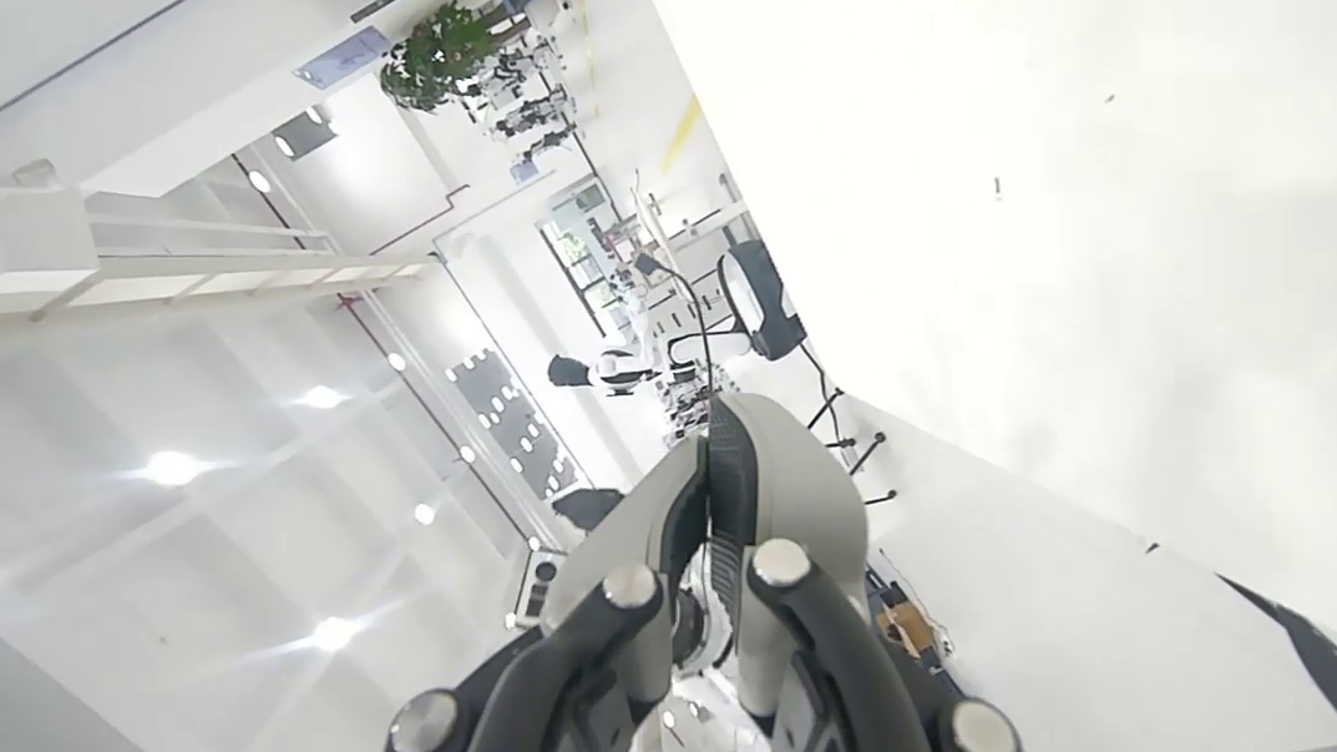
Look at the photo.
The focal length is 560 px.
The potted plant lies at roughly 4.56 meters from the camera.
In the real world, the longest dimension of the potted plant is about 1.02 meters.
